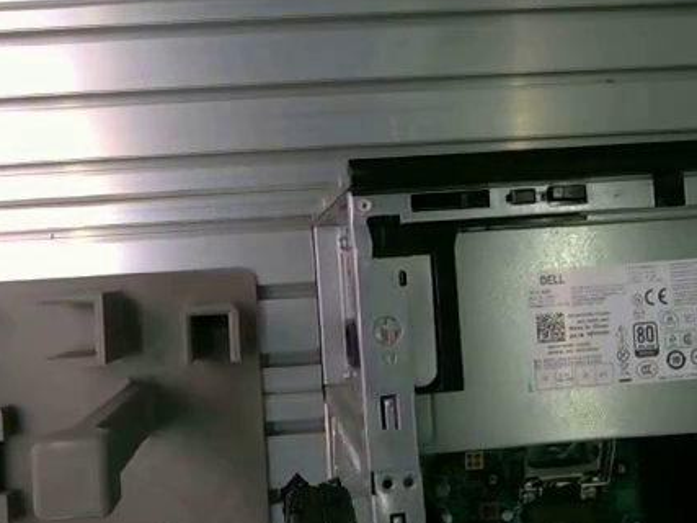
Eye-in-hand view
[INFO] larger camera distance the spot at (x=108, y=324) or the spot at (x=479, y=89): the spot at (x=479, y=89)
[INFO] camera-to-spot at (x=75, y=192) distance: 37cm
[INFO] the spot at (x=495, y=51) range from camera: 40cm
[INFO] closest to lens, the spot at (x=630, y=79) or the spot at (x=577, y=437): the spot at (x=577, y=437)
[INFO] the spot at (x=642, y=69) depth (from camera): 41cm
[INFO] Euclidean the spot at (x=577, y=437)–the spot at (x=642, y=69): 27cm
